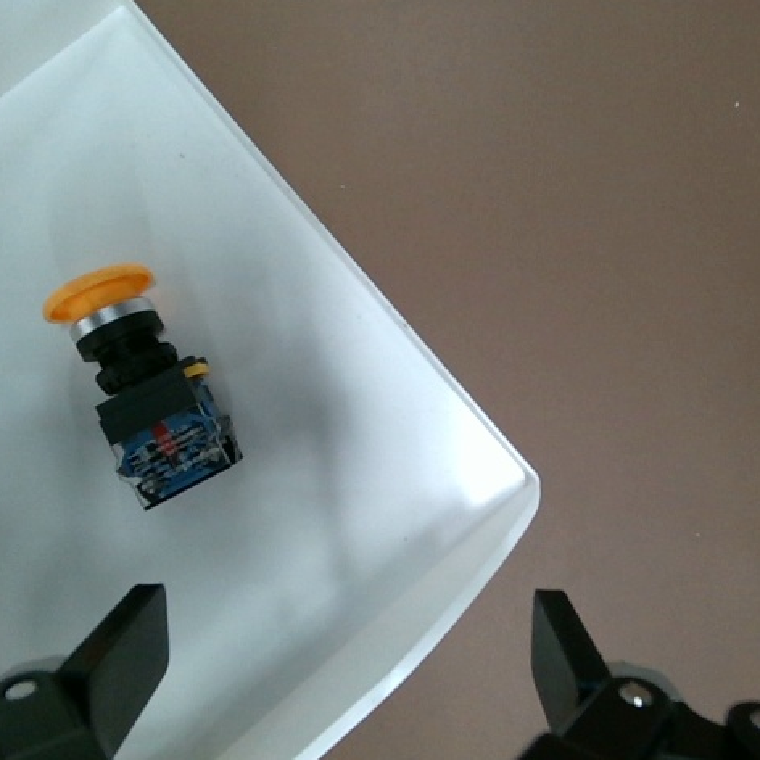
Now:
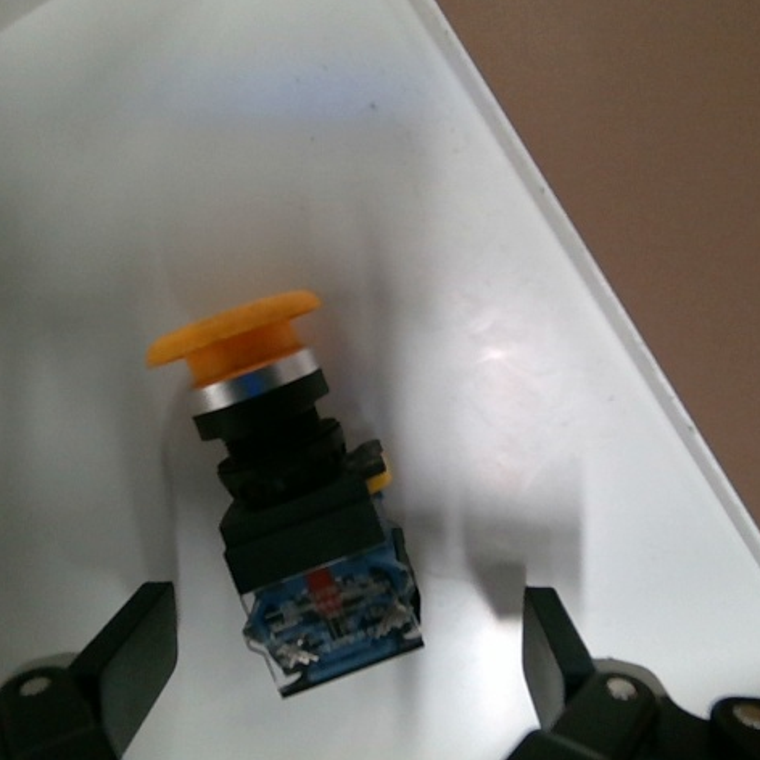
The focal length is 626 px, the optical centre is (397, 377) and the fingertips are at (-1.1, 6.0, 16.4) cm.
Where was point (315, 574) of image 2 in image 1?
[156, 428]
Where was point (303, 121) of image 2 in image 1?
[138, 168]
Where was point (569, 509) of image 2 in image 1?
[339, 386]
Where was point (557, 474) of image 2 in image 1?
[329, 365]
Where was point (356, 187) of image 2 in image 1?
[176, 203]
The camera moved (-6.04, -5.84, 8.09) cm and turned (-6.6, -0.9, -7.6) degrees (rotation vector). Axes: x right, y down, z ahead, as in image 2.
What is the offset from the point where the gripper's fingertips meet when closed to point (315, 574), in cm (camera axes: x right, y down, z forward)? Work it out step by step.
Same point in image 1: (156, 428)
Lens distortion: small
Without the rotation = (156, 428) rotated by (6.6, 0.9, 7.6) degrees = (167, 324)
Disparity in y = 324 − 574 = -250 px
Pixels from centre = 324 − 377 = -53 px
Depth = (focal length × move down − pixels from centre × move ahead) ÷ disparity = (626 × (-5.84) − (-53) × 8.09) ÷ (-250) = (-3655.84 − (-428.77)) ÷ (-250) = -3227.07 ÷ (-250) = 12.9 cm
Right of the camera = (x − centre x) × depth ÷ focal length = (315 − 397) × 12.9 ÷ 626 = -1.7 cm
Down from the camera = (y − centre y) × depth ÷ focal length = (574 − 377) × 12.9 ÷ 626 = 4.1 cm
Offset = (right, down, depth) − fingertips = (-1.7, 4.1, 12.9) − (-1.1, 6.0, 16.4) = (-0.6, -1.9, -3.5) cm
Between the fingers? no
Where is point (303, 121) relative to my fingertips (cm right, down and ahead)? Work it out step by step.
Same point in image 1: (138, 168)
Lens distortion: small
Without the rotation = (138, 168) rotated by (6.6, 0.9, 7.6) degrees = (173, 52)
Disparity in x = 173 − 303 = -130 px
Pixels from centre = 173 − 397 = -224 px
Depth = (focal length × move right − pixels from centre × move ahead) ÷ disparity = (626 × (-6.04) − (-224) × 8.09) ÷ (-130) = (-3781.04 − (-1812.16)) ÷ (-130) = -1968.88 ÷ (-130) = 15.1 cm
Right of the camera = (x − centre x) × depth ÷ focal length = (303 − 397) × 15.1 ÷ 626 = -2.3 cm
Down from the camera = (y − centre y) × depth ÷ focal length = (121 − 377) × 15.1 ÷ 626 = -6.2 cm
Offset = (right, down, depth) − fingertips = (-2.3, -6.2, 15.1) − (-1.1, 6.0, 16.4) = (-1.2, -12.2, -1.3) cm
Between the fingers? no
